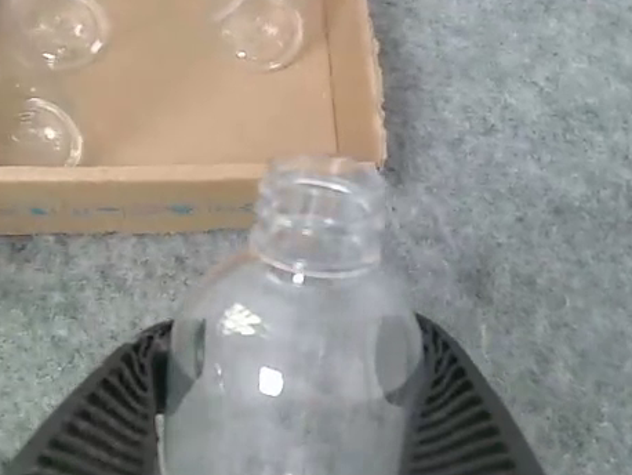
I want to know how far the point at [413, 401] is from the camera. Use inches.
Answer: about 4.3 inches
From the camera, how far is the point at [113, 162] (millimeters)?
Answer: about 230 millimeters
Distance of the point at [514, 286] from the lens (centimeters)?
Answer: about 23.6 centimeters
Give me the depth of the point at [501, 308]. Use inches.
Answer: about 9.2 inches
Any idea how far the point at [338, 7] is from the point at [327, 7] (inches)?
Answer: about 0.8 inches
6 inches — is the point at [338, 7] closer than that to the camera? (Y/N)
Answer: N
